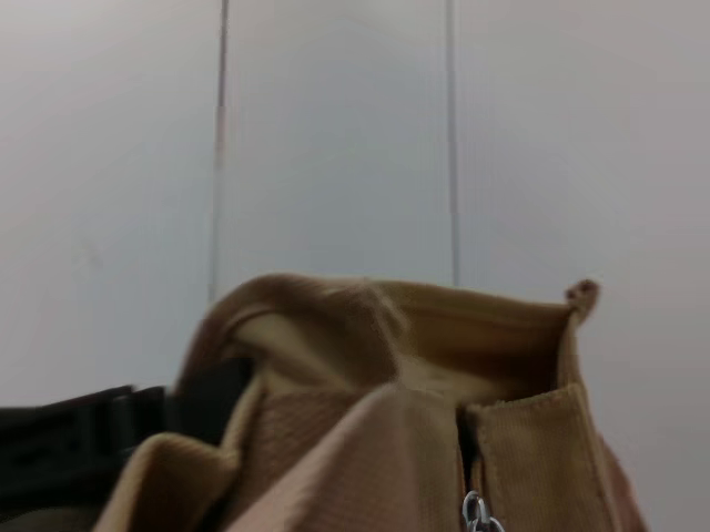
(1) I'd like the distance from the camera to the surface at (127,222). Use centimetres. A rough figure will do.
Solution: 84 cm
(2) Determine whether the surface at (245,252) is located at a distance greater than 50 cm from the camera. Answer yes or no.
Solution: yes
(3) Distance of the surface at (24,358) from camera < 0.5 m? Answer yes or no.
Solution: no
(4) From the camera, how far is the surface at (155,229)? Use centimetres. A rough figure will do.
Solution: 87 cm
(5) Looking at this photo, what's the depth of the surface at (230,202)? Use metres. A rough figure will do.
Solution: 0.88 m
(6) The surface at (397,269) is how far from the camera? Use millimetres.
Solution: 664 mm
